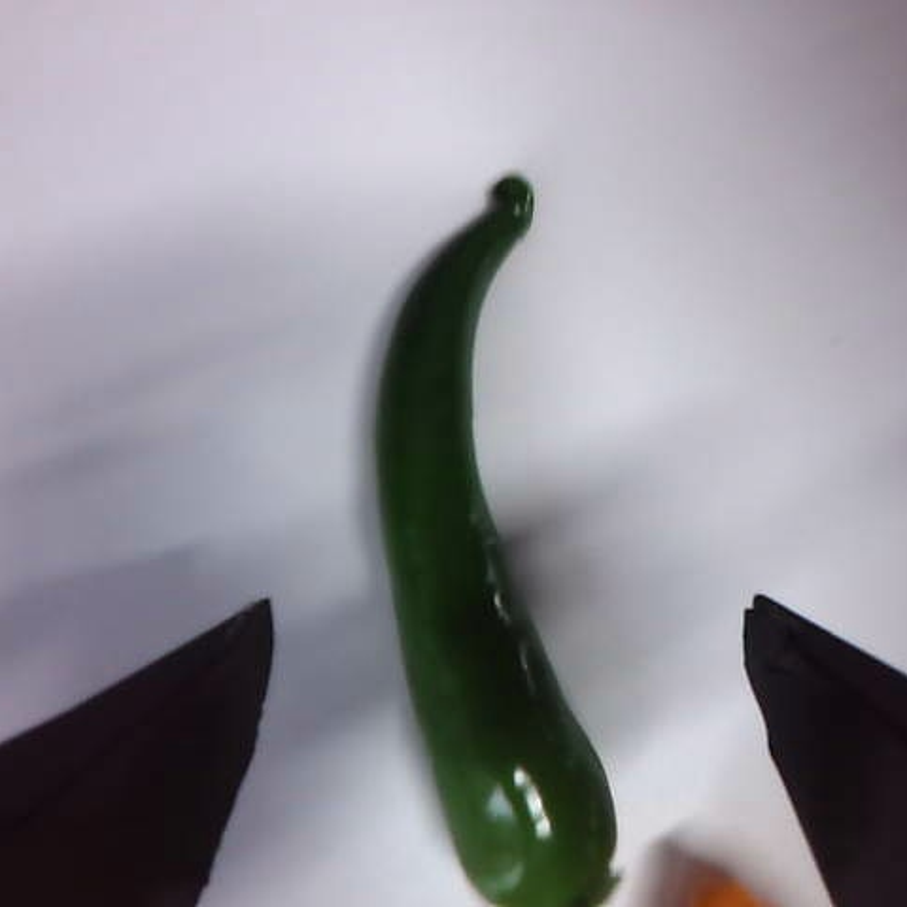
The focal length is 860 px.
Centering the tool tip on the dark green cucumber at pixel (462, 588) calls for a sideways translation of 1 centimeter left.
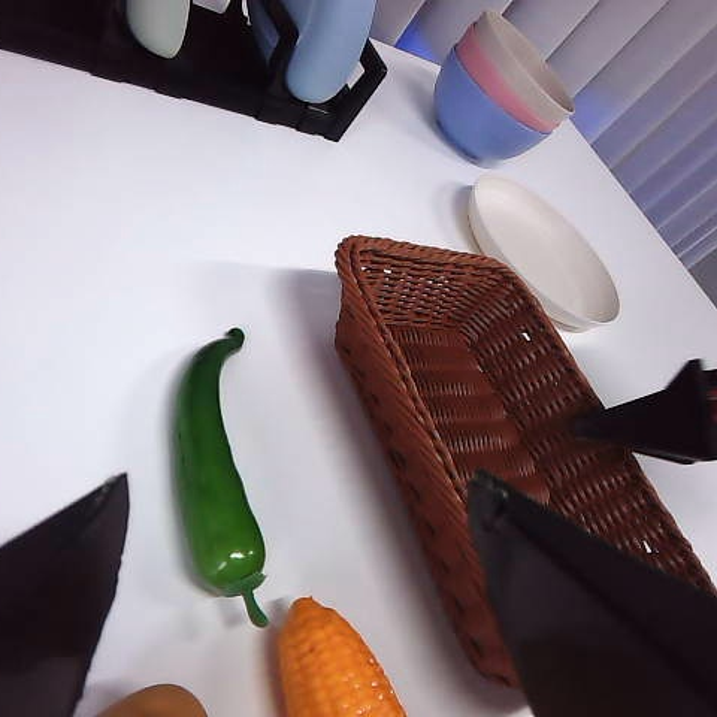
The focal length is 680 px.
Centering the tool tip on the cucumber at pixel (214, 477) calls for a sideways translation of 4 centimeters left.
